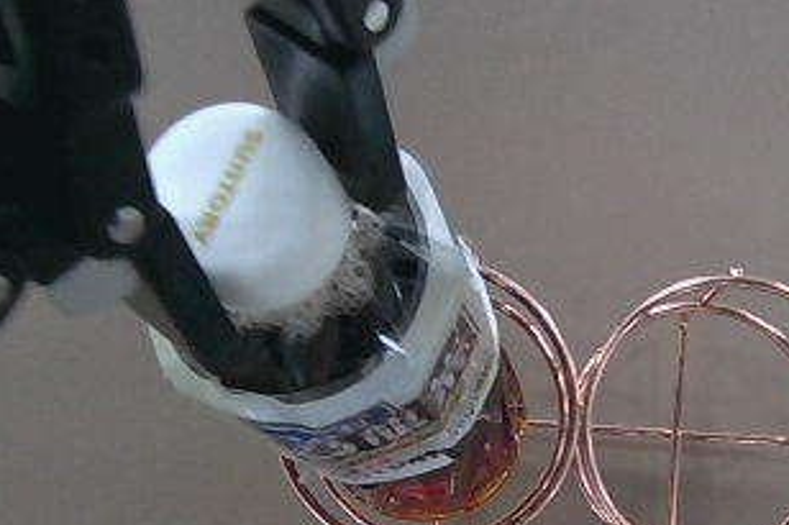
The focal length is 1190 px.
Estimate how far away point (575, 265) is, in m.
0.467
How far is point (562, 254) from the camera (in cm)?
46.7
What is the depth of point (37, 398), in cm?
45.0
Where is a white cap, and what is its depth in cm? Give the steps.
Location: (249, 188)
Edges: (199, 110), (313, 293)
Apparent size = √((313 - 199)² + (293 - 110)²) = 216 px
Real size ≈ 3.7 cm
Depth = focal length × real size / apparent size = 1190 × 3.7 / 216 = 20.4 cm
